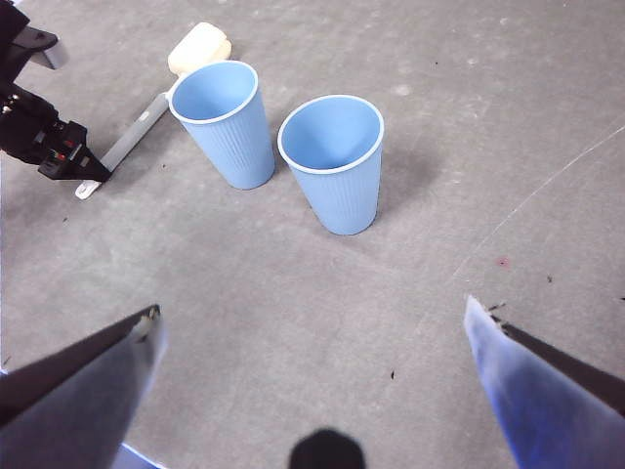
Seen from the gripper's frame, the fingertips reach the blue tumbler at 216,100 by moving 0.100m left, 0.038m up and 0.333m forward.
